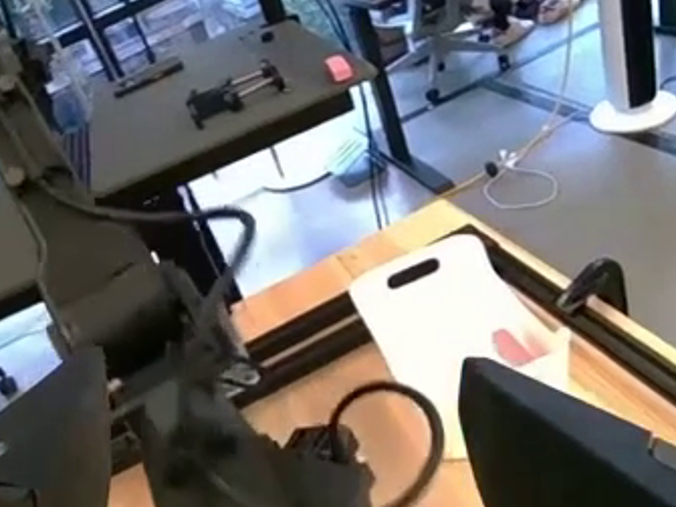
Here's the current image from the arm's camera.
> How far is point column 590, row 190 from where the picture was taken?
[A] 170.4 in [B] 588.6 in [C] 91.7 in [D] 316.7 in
C
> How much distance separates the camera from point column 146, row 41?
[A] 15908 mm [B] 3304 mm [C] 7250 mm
B
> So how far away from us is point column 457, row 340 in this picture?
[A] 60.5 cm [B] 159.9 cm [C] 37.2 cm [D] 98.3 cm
A
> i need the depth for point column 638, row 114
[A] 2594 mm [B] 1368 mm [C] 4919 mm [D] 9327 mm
A
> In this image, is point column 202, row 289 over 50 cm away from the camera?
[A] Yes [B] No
A
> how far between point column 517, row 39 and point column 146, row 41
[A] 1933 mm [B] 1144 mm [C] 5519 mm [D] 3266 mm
A
